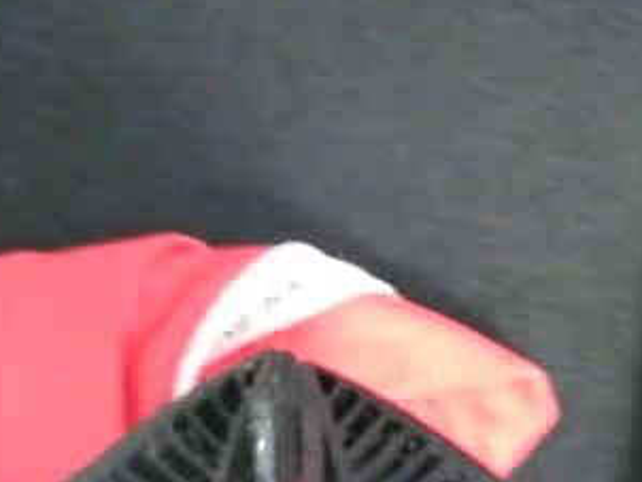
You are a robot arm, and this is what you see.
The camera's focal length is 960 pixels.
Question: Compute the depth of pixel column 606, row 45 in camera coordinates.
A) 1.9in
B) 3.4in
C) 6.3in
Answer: C) 6.3in

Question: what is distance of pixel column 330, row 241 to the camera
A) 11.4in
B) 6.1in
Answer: B) 6.1in

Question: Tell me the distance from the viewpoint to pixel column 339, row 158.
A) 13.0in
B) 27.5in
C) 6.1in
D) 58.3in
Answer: C) 6.1in

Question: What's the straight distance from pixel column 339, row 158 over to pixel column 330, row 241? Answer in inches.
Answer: 0.5in

